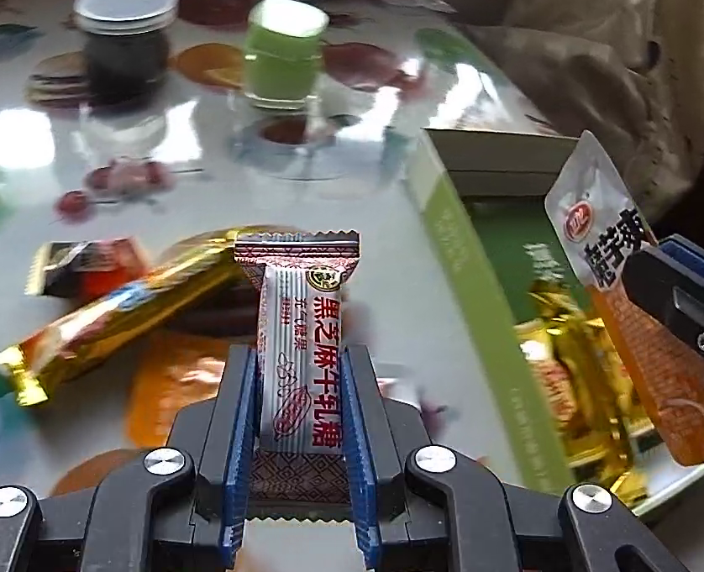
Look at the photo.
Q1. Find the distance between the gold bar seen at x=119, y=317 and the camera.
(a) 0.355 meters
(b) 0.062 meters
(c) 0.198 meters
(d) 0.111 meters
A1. (c) 0.198 meters

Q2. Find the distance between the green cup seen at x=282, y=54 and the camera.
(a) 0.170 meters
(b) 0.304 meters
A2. (b) 0.304 meters

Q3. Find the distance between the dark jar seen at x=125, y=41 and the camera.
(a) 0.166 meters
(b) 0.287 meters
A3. (b) 0.287 meters

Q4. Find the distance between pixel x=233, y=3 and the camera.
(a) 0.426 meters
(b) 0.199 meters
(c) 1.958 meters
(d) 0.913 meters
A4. (a) 0.426 meters

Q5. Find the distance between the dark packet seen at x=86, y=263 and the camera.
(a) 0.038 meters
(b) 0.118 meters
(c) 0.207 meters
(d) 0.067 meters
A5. (c) 0.207 meters

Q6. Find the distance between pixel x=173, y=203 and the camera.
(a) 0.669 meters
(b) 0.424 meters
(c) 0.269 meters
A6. (c) 0.269 meters

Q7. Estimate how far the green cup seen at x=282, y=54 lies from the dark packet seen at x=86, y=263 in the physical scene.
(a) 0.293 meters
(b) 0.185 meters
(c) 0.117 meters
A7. (b) 0.185 meters

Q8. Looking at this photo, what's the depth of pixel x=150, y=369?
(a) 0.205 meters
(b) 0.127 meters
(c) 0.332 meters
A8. (a) 0.205 meters

